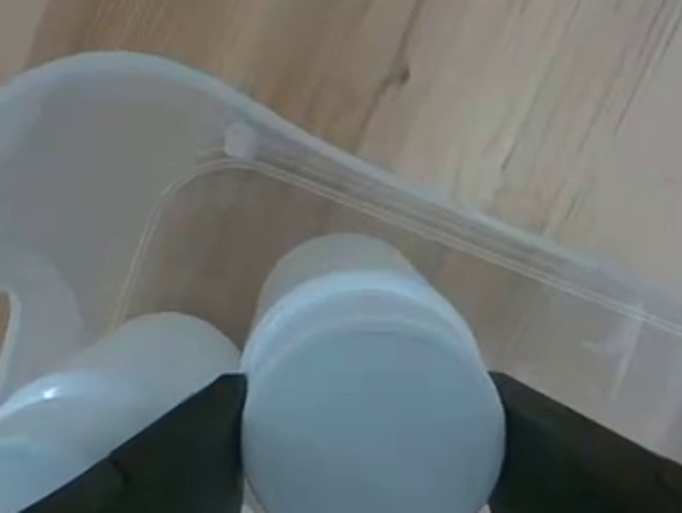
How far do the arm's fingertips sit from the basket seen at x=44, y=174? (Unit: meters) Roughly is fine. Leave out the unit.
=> 0.09
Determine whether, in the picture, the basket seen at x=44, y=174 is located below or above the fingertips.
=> above
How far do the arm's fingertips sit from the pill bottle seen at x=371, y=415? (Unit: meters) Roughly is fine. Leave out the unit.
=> 0.02
